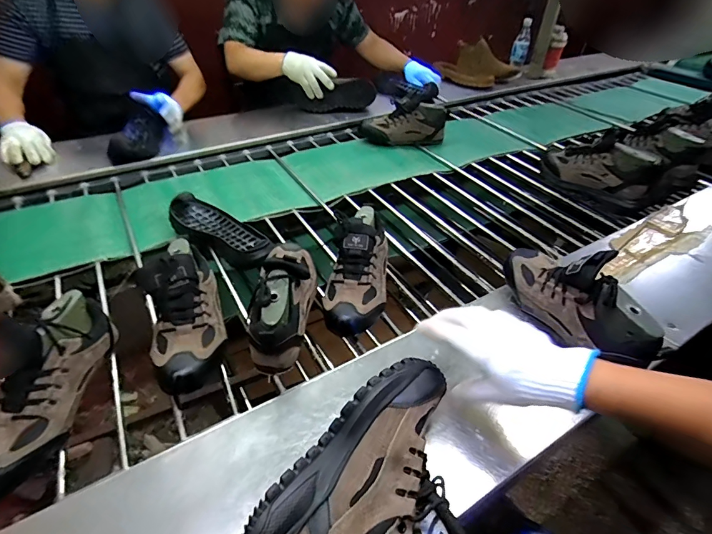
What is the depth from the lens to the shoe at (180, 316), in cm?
59.1
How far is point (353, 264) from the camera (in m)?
0.636
